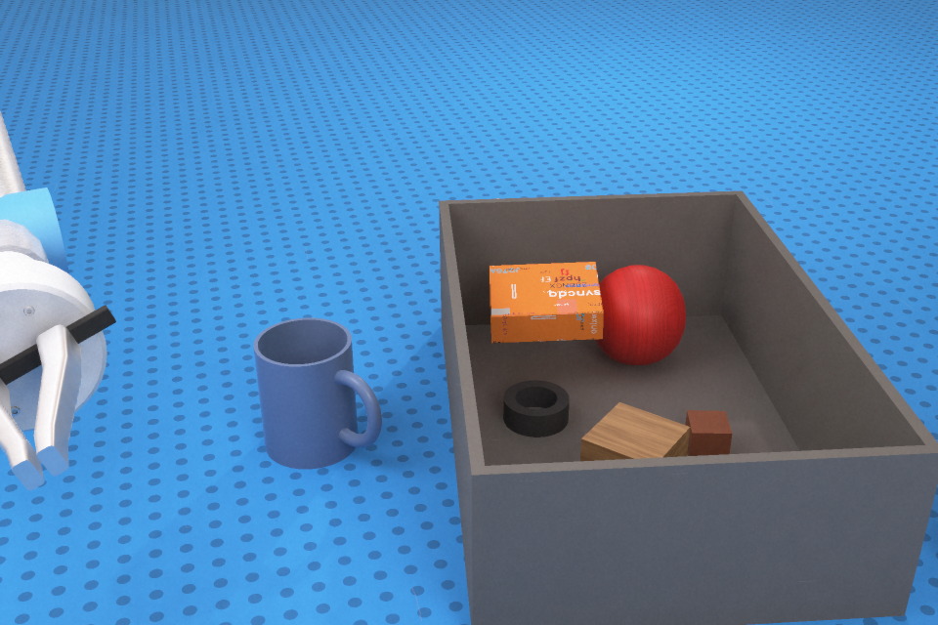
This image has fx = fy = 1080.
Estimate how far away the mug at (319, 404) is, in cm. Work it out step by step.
Physical size ≈ 10.9 cm
Endpoints: (310, 318), (327, 465)
Apparent size = sqrt((327 - 310)^2 + (465 - 318)^2) = 148 px
Depth = focal length * physical size / apparent size = 1080 * 10.9 / 148 = 79.5 cm
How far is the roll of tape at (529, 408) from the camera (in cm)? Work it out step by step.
Physical size ≈ 4.8 cm
Endpoints: (503, 408), (568, 408)
Apparent size = 568 - 503 = 65 px
Depth = focal length * physical size / apparent size = 1080 * 4.8 / 65 = 79.8 cm
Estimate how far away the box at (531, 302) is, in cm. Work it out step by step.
Physical size ≈ 8.5 cm
Endpoints: (491, 304), (601, 300)
Apparent size = sqrt((601 - 491)^2 + (304 - 300)^2) = 110 px
Depth = focal length * physical size / apparent size = 1080 * 8.5 / 110 = 83.5 cm
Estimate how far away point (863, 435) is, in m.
0.678
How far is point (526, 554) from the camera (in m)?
0.604
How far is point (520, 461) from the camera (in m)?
0.781
